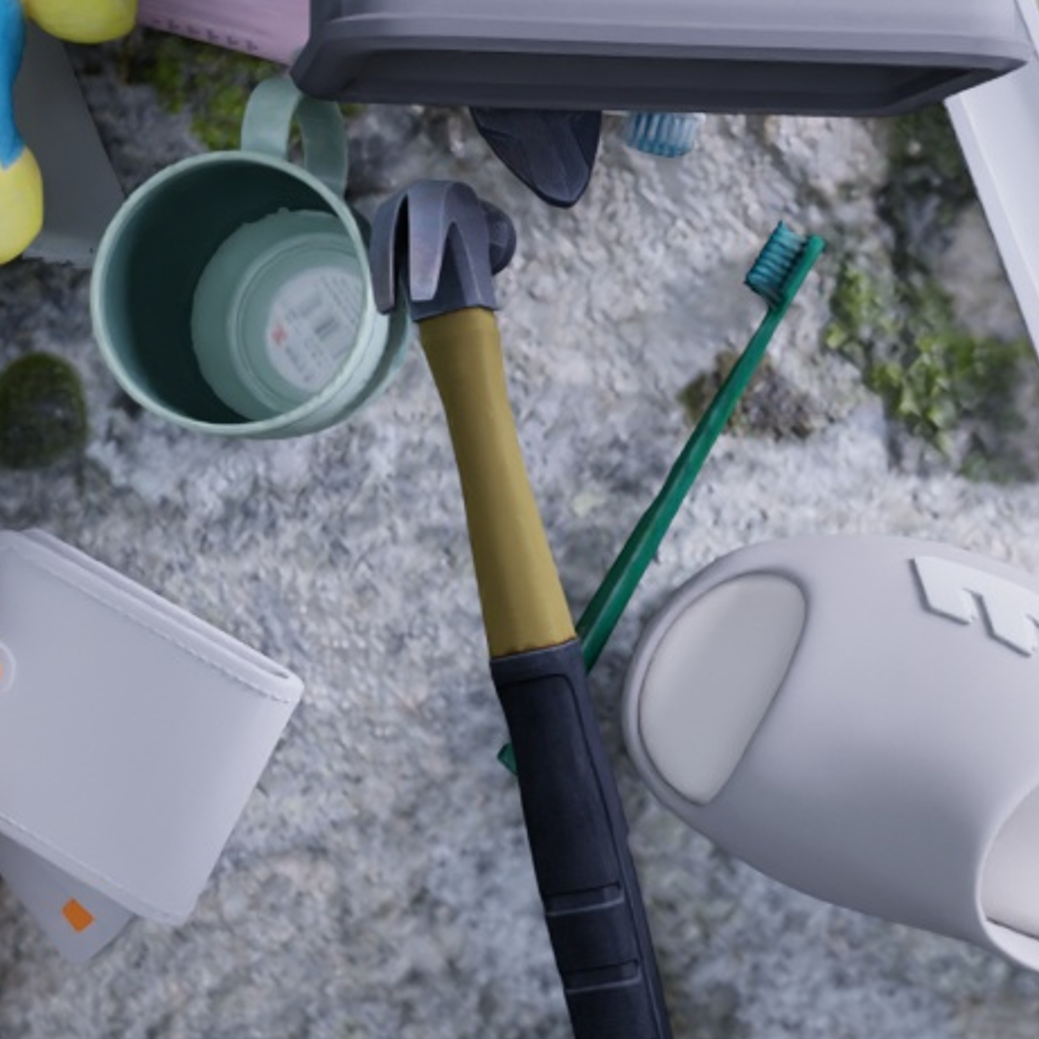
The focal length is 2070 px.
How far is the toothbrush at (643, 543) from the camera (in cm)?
63.8
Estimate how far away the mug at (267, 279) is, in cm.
63.5
